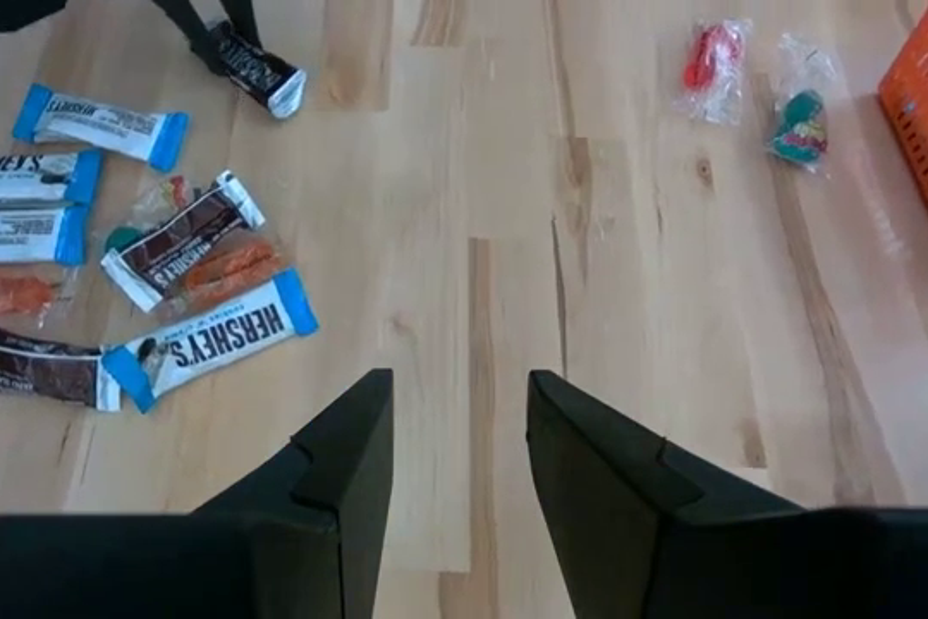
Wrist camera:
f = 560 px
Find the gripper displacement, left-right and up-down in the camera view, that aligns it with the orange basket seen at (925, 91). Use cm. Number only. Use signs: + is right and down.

[24.4, -5.9]

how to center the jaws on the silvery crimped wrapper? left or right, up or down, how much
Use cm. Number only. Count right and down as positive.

[-9.2, -6.5]

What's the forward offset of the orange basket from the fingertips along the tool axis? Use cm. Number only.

20.6

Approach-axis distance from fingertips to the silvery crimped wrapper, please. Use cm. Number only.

23.4

